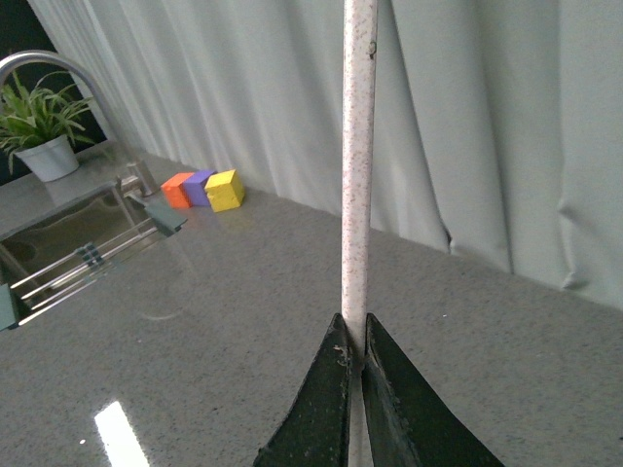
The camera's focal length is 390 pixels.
Query: I'm curious how wide the small yellow block located at (224, 187) is.
A. 75 mm B. 115 mm
Result: A.
Query: Could you tell me how far apart the small yellow block located at (224, 187) and the potted plant located at (40, 117) really are?
A. 2456 mm B. 834 mm C. 1432 mm D. 4215 mm
Result: B.
Query: Which has the larger depth value, the small yellow block located at (224, 187) or the potted plant located at (40, 117)?
A. the small yellow block B. the potted plant
Result: B.
